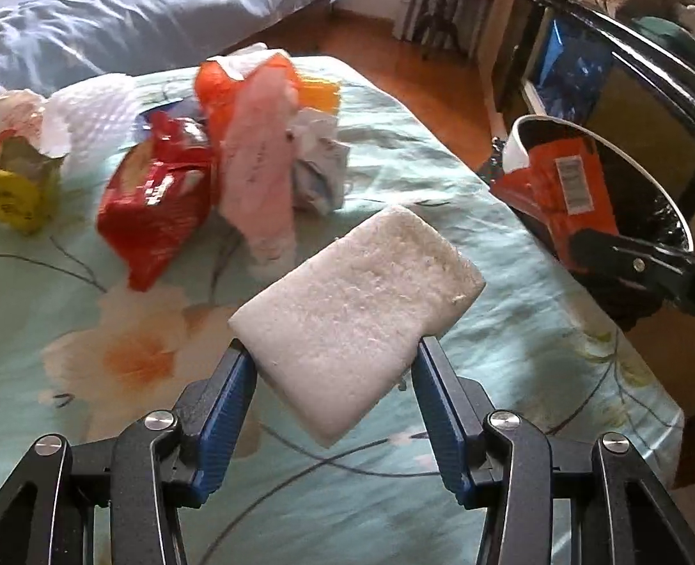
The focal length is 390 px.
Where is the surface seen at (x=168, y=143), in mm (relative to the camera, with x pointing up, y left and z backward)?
(68, 89, -173)

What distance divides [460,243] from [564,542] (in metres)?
0.182

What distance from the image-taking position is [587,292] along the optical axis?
0.233 metres

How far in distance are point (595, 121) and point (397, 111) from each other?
473mm

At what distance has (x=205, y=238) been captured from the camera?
0.684 feet

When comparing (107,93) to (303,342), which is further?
(107,93)

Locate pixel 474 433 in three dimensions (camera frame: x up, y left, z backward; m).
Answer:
(-0.033, -0.027, -0.078)

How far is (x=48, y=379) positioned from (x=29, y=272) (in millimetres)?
73

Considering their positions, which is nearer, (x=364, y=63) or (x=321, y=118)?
(x=321, y=118)

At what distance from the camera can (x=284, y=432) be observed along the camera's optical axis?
0.494 ft

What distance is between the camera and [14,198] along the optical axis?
159 millimetres

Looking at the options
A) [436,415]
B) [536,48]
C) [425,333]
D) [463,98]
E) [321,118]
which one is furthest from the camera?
[463,98]

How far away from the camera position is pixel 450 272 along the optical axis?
132 mm

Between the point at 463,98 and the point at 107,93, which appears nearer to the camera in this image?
the point at 107,93

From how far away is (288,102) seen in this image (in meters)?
0.177

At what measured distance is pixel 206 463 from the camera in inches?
2.90

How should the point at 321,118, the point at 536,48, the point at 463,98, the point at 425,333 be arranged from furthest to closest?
the point at 463,98 > the point at 536,48 > the point at 321,118 > the point at 425,333

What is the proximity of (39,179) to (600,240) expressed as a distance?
0.298 meters

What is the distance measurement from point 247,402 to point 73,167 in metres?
0.203

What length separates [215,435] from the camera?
0.081m

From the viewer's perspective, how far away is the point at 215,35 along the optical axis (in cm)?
73.9

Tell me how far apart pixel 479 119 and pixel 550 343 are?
5.188ft

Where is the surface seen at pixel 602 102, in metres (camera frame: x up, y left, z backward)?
(0.301, -0.455, -0.535)
